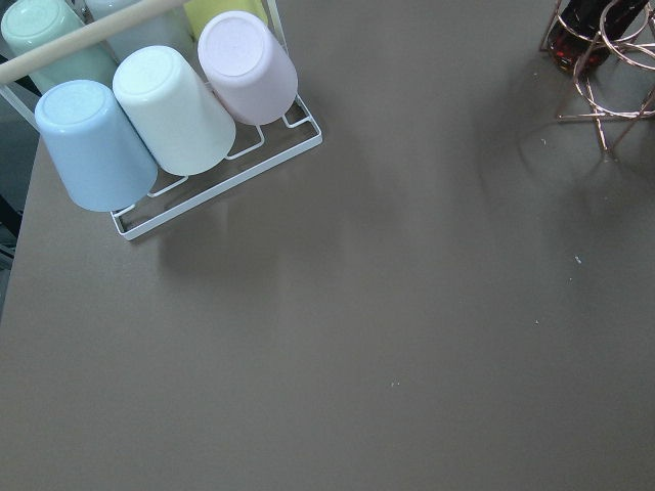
the spot at column 307, row 175 z distance from camera:
49.4 centimeters.
the spot at column 506, row 58 z-depth:
52.4 centimeters.
distance the spot at column 307, row 175 to the spot at column 180, row 261:
15.4 centimeters.
farther of the spot at column 180, row 261 and the spot at column 61, row 45:
The spot at column 180, row 261.
